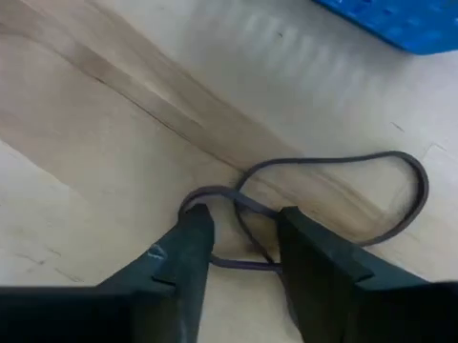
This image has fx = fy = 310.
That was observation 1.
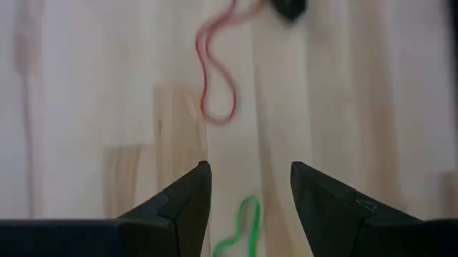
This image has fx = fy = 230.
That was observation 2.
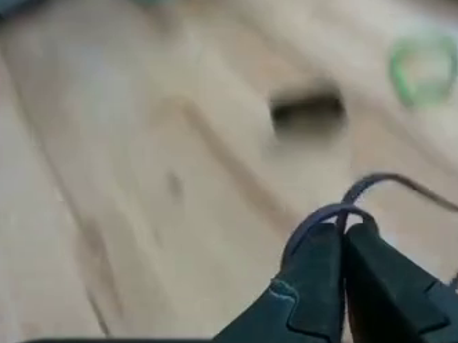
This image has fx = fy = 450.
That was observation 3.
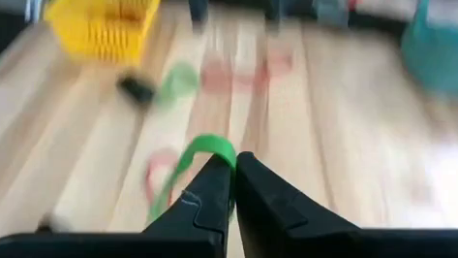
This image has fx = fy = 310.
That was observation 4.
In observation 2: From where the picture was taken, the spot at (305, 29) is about 209 mm away.
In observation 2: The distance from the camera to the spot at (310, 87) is 207 mm.
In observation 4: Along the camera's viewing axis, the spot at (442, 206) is 320 mm out.
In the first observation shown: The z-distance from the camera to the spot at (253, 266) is 106 mm.
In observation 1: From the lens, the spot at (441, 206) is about 111 mm away.
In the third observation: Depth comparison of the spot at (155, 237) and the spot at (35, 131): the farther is the spot at (35, 131).
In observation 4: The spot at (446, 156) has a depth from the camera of 366 mm.
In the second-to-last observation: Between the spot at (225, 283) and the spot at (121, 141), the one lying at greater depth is the spot at (121, 141).
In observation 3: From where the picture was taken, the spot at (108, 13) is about 513 mm away.
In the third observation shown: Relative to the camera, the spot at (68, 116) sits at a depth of 425 mm.
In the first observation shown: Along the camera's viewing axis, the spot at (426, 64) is 109 mm out.
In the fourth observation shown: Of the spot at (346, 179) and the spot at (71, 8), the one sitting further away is the spot at (71, 8).
